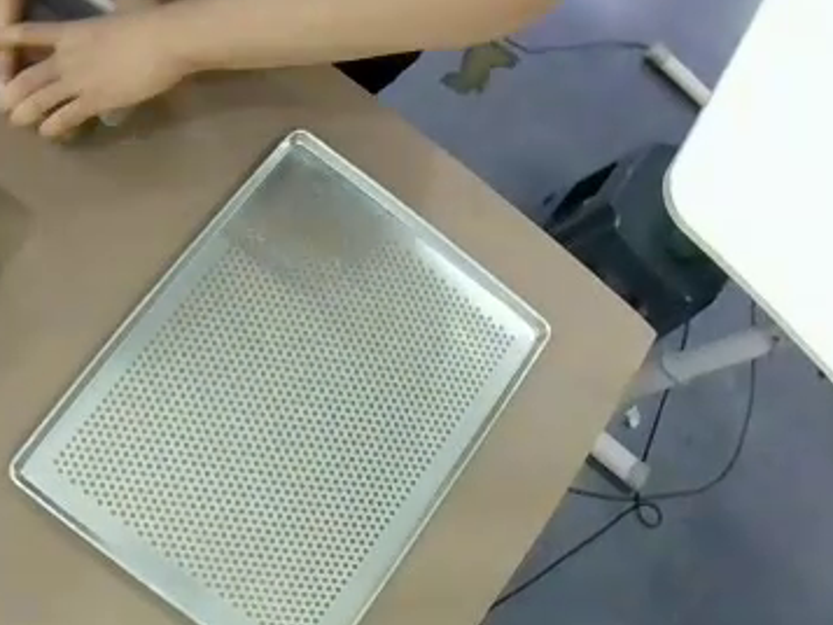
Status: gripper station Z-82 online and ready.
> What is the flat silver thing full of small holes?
It is a perforated metal tray.
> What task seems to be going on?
Someone seems to be handling something at the table's edge, but the exact task isn't clear.
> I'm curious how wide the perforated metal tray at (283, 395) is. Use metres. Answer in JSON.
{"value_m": 0.309}
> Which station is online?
Gripper station Z-82 is online.
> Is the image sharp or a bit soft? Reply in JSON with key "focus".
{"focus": "a bit soft"}
